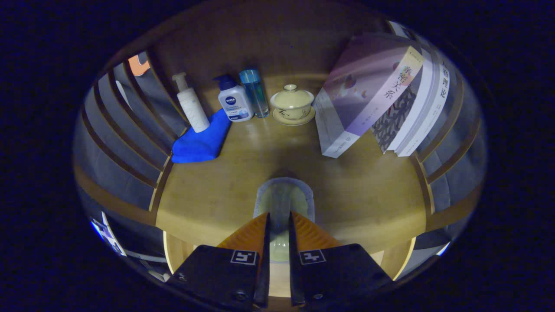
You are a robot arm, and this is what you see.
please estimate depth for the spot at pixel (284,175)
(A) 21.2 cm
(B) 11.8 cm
(A)
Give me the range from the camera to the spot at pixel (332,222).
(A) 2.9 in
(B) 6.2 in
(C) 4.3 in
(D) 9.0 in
(B)
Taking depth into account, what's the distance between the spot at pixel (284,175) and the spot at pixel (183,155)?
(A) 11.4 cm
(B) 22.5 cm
(B)
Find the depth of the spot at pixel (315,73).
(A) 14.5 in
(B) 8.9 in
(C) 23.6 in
(B)
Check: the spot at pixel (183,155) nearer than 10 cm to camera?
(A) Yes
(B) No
(B)
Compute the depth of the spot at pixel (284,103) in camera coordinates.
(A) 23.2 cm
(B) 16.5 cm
(A)
